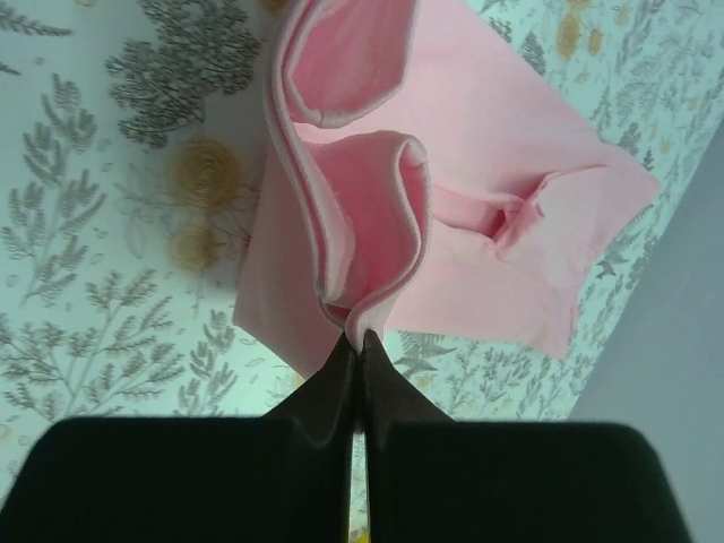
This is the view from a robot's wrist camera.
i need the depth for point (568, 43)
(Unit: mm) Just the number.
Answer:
357
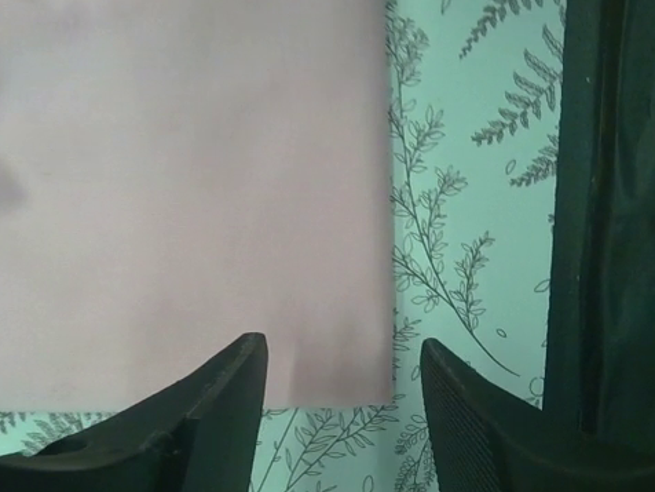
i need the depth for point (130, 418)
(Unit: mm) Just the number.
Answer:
86
